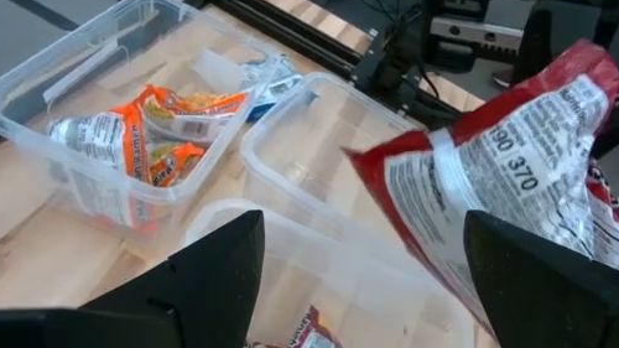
Q: How close are the fingertips to the red-and-white packet at pixel x=502, y=164, distance-wise in metres?
A: 0.060 m
